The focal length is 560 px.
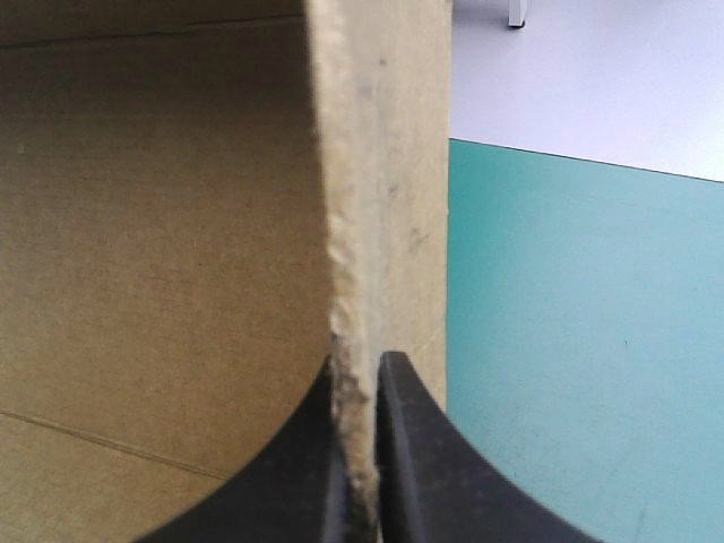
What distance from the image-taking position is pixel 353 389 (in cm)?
9.6

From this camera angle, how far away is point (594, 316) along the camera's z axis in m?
0.536

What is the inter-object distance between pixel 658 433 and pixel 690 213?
0.241 m

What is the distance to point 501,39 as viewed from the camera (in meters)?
0.821

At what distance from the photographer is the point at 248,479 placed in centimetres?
7.2

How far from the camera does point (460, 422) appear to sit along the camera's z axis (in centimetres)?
50.4

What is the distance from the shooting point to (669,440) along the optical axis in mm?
458

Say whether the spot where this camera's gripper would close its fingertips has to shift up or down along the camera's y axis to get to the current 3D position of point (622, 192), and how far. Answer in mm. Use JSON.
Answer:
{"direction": "up", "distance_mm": 89}

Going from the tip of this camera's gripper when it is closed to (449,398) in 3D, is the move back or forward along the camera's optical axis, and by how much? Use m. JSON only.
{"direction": "forward", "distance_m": 0.396}

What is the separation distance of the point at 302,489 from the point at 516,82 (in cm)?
76.7

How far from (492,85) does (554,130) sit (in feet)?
0.402

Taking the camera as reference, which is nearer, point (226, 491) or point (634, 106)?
point (226, 491)

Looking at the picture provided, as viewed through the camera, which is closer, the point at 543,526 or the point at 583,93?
the point at 543,526

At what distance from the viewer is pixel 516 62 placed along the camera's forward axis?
0.784 metres

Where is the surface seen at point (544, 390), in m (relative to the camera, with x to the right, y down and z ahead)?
(0.165, 0.131, 0.505)

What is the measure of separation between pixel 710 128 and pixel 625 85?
117mm

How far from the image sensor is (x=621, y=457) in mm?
459

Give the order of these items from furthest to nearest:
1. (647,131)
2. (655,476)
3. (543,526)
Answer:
1. (647,131)
2. (655,476)
3. (543,526)

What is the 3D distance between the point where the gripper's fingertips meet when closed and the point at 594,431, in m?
0.422

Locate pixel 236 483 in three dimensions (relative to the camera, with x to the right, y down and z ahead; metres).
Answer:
(-0.016, 0.030, 0.071)

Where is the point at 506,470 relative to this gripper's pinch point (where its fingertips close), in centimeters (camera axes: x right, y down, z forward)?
(12.1, 15.7, 35.0)

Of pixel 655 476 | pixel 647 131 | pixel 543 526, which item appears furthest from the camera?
pixel 647 131

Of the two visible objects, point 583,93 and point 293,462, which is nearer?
point 293,462

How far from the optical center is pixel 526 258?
59.0 centimetres

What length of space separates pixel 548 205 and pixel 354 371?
0.573m

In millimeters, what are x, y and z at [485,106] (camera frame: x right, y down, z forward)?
(166, -184, 746)

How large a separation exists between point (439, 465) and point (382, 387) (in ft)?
0.084
